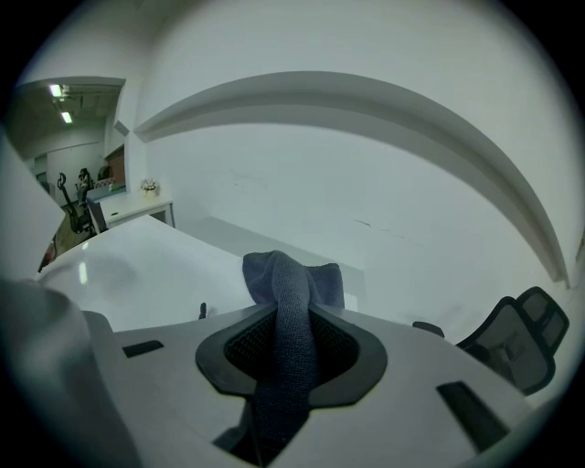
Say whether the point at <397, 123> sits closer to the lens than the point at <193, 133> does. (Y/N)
Y

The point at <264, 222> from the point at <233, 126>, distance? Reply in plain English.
~547 mm

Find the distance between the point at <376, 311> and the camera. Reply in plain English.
It's about 668 mm away.

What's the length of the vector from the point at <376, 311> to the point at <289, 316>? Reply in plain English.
Somewhere around 842 mm.

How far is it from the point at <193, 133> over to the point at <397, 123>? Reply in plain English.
approx 1130 mm

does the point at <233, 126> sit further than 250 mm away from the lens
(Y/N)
Y

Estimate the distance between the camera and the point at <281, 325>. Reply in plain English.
The point at <281, 325> sits about 89 mm away.

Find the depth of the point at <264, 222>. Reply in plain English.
722 mm from the camera.

